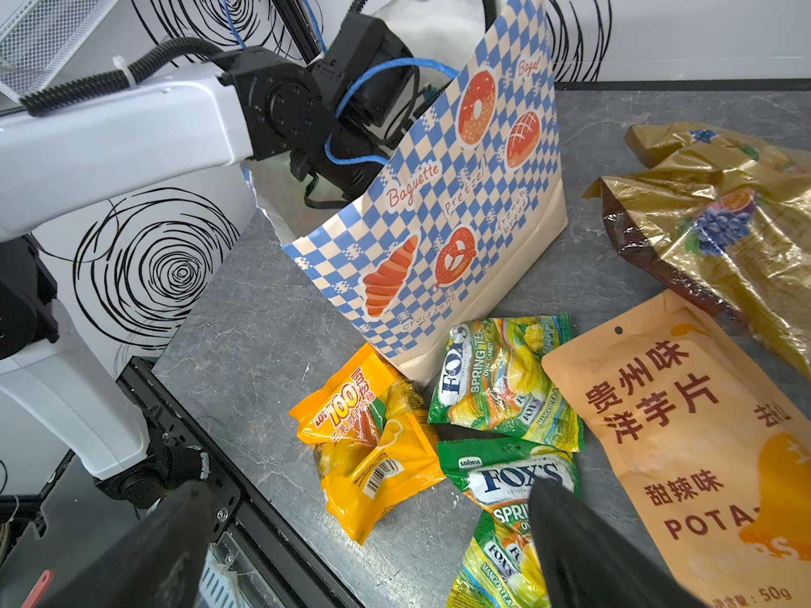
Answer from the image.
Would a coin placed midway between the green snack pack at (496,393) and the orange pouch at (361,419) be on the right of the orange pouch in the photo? Yes
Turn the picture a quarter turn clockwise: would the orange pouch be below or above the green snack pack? Above
